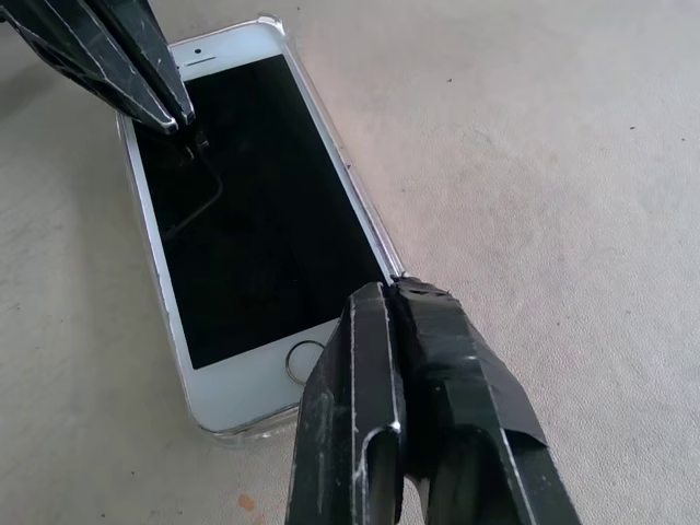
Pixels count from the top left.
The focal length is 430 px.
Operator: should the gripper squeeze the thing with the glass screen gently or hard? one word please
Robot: gently
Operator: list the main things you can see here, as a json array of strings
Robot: ["white smartphone", "clear phone case", "black gripper jaws", "light-coloured surface"]
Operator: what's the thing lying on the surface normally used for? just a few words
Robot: making calls and using apps
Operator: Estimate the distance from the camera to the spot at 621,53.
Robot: 130mm.
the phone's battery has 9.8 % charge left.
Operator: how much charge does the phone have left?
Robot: the phone has 9.8 % charge left.
